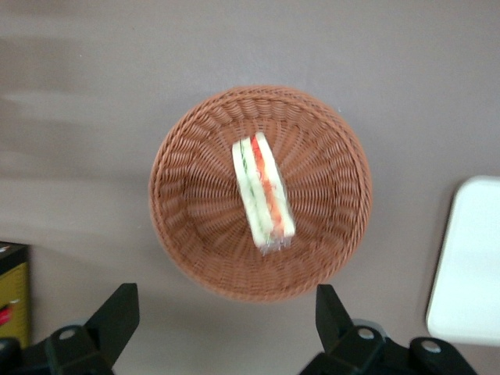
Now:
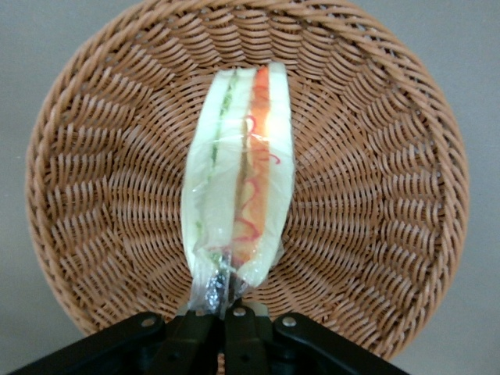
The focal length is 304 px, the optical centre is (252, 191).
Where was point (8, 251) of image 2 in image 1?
[129, 250]
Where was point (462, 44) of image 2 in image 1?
[354, 86]
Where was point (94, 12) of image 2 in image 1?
[160, 109]
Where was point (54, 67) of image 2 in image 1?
[142, 141]
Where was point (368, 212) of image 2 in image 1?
[326, 182]
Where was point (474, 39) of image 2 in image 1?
[359, 82]
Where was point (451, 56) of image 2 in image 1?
[350, 93]
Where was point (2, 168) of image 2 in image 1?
[120, 202]
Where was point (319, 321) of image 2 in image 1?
[314, 248]
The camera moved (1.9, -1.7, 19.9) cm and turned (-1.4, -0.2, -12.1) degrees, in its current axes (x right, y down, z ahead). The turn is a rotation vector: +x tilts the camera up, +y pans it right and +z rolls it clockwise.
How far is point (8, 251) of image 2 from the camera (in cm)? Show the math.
In image 1: (129, 250)
Lens distortion: small
Corrected for the turn = (129, 250) rotated by (1.4, 0.2, 12.1) degrees = (122, 216)
Shift in x = 122 - 8 = 114 px
Pixels from centre = 122 - 252 = -130 px
Depth = (focal length × move right - pixels from centre × move ahead) / shift = (304 × 1.9 - (-130) × 19.9) / 114 = (577.6 - (-2587)) / 114 = 3164.6 / 114 = 27.8 cm
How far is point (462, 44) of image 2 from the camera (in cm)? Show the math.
In image 1: (354, 86)
Lens distortion: small
Corrected for the turn = (354, 86) rotated by (1.4, 0.2, 12.1) degrees = (377, 102)
Shift in x = 377 - 462 = -85 px
Pixels from centre = 377 - 252 = 125 px
Depth = (focal length × move right - pixels from centre × move ahead) / shift = (304 × 1.9 - 125 × 19.9) / (-85) = (577.6 - 2487.5) / (-85) = -1909.9 / (-85) = 22.5 cm
